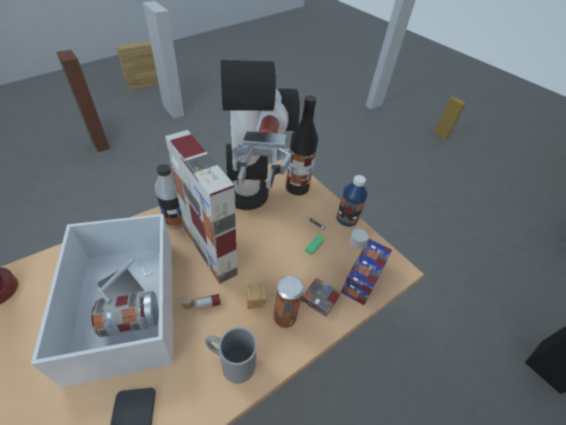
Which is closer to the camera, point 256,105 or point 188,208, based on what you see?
point 256,105

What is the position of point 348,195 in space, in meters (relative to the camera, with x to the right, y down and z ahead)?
(0.174, -0.046, 0.878)

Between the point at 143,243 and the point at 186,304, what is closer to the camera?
the point at 186,304

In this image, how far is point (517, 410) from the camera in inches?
54.97

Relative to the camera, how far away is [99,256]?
2.667 ft

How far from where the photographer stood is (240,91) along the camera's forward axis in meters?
0.66

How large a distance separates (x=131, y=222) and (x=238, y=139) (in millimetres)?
313

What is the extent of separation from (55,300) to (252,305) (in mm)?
381

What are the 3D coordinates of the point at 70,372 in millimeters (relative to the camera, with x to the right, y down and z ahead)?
(-372, 279, 581)

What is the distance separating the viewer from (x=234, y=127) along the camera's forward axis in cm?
77.0

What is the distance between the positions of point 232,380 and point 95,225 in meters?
0.45

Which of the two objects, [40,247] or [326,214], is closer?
[326,214]

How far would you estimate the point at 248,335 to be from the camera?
0.62 metres

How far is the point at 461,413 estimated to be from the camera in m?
1.37

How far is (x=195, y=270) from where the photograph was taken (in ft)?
2.66

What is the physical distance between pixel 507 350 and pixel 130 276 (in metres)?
1.71

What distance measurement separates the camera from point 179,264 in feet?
2.69
